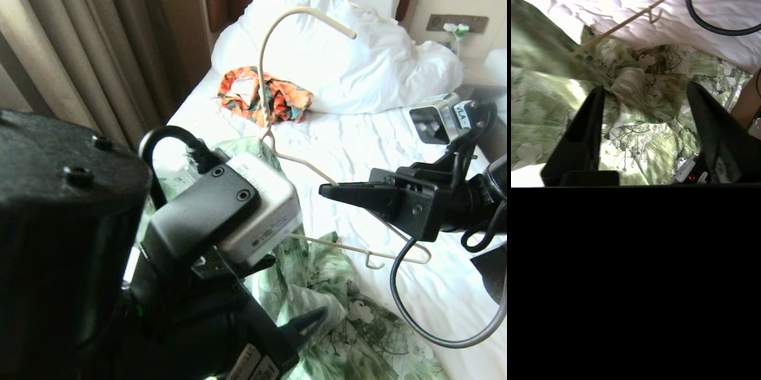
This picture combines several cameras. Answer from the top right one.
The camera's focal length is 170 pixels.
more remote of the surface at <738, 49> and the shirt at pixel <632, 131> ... The surface at <738, 49>.
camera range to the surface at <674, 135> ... 0.400 metres.
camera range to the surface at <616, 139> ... 0.394 metres.
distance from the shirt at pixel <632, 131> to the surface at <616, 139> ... 0.041 metres.
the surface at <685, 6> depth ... 0.506 metres.
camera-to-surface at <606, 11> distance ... 0.491 metres.
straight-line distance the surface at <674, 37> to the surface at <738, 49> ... 0.172 metres.
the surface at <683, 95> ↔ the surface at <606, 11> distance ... 0.315 metres.
